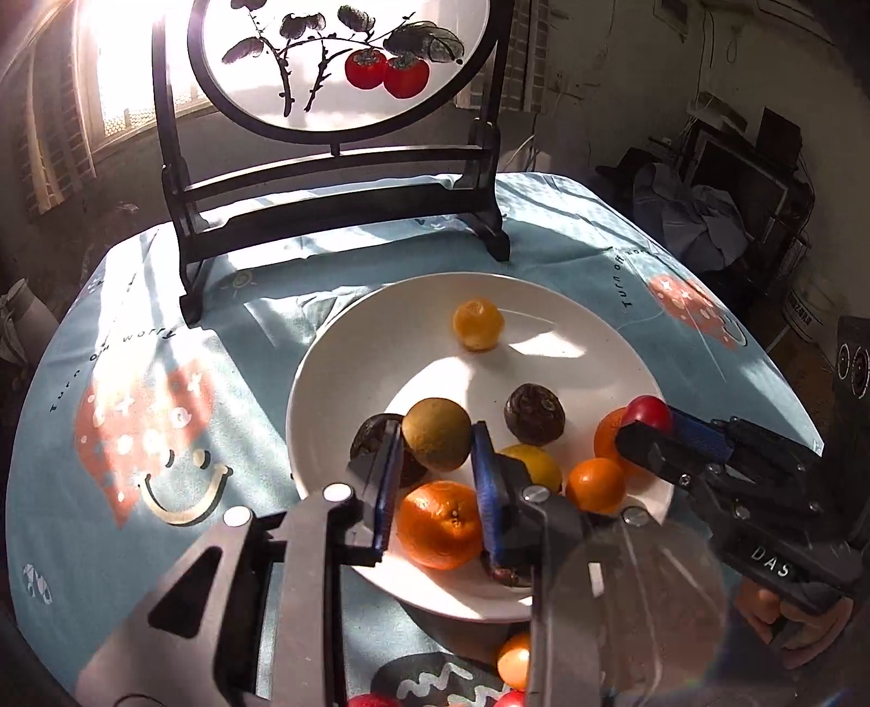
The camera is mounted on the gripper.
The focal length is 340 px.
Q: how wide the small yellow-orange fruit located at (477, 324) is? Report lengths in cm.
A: 3.9 centimetres
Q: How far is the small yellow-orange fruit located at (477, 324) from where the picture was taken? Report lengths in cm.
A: 24.2 centimetres
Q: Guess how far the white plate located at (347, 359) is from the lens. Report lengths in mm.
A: 225 millimetres
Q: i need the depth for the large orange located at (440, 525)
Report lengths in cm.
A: 13.2 centimetres
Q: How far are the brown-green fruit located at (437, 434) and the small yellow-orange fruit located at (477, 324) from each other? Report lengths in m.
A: 0.141 metres
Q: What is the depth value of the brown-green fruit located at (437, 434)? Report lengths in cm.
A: 11.2 centimetres
